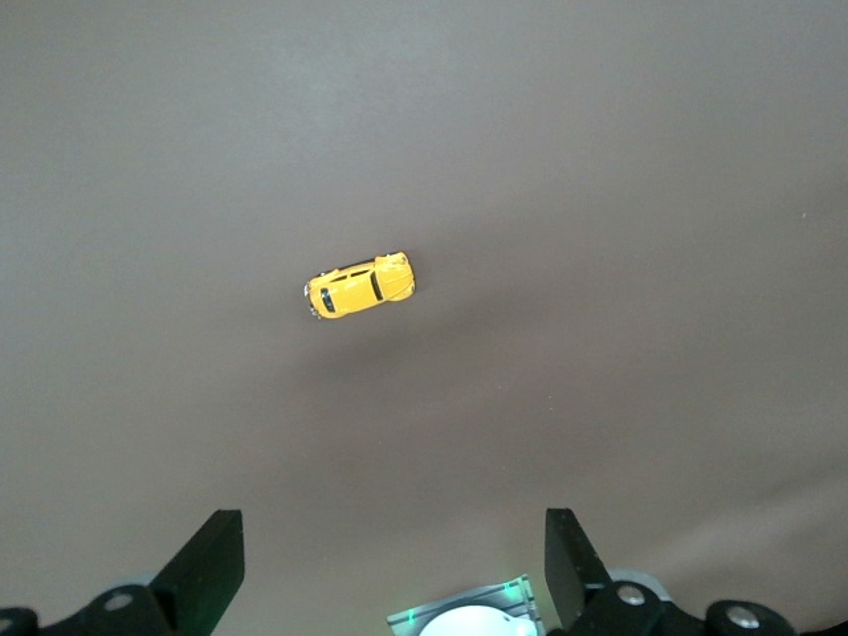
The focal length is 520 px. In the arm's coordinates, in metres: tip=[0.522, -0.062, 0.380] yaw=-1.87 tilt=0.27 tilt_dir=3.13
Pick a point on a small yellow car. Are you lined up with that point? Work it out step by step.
Small yellow car: at (369, 284)
Going straight down, the gripper lands at: (387, 263)
Gap right in the image ≈ -0.019 m
Gap up in the image ≈ -0.019 m
Image right, in the arm's axes = (cos(yaw), sin(yaw)) = (cos(-1.87), sin(-1.87)) = (-0.295, -0.956)
Image up, in the arm's axes = (-sin(yaw), cos(yaw)) = (0.956, -0.295)
Move = gap right × image right + gap up × image up = -0.019 × (-0.295, -0.956) + (-0.019) × (0.956, -0.295) = (-0.013, 0.024) m
Goal = tip + move = (0.522, -0.062) + (-0.013, 0.024) = (0.509, -0.038) m
Distance to move = √((-0.013)² + 0.024²) = 0.027 m
Lined up (within 0.02 m)? 0.027 ≥ 0.02, so no
